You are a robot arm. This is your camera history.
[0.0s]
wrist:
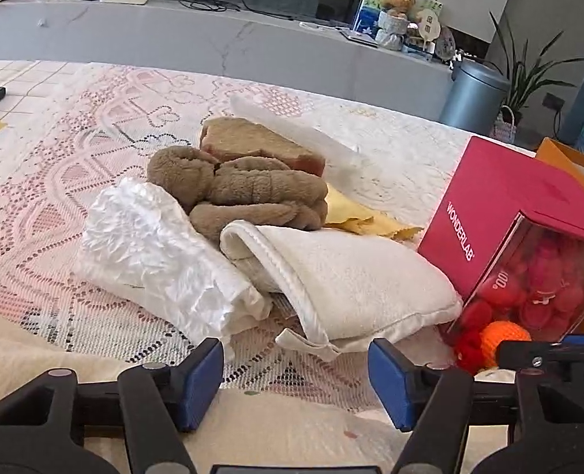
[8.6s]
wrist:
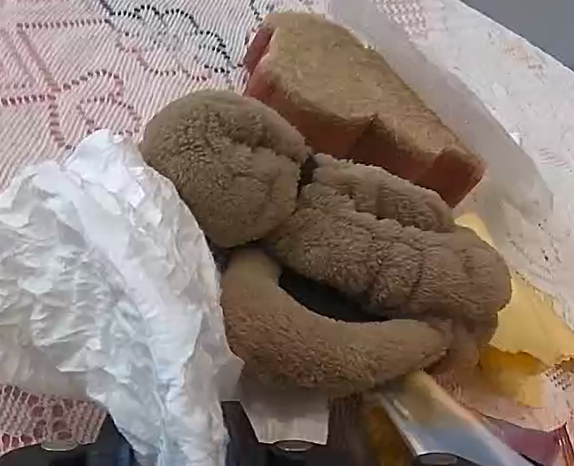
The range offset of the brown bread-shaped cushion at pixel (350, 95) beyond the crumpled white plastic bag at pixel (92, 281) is 6 inches.
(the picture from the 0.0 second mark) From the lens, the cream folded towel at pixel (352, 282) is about 9 inches away.
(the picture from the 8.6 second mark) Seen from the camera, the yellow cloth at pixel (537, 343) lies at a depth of 11 inches.
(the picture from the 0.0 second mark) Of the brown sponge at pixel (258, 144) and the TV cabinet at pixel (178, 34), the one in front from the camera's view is the brown sponge.
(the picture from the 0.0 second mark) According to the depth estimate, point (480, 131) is 68 inches from the camera.
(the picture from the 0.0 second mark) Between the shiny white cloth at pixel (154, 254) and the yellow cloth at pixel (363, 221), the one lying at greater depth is the yellow cloth.
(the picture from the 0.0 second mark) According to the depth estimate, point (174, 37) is 62 inches from the camera.
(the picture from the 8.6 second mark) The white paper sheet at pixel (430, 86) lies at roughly 13 inches from the camera.
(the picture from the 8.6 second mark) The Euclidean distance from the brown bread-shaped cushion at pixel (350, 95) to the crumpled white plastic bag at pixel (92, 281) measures 8 inches.
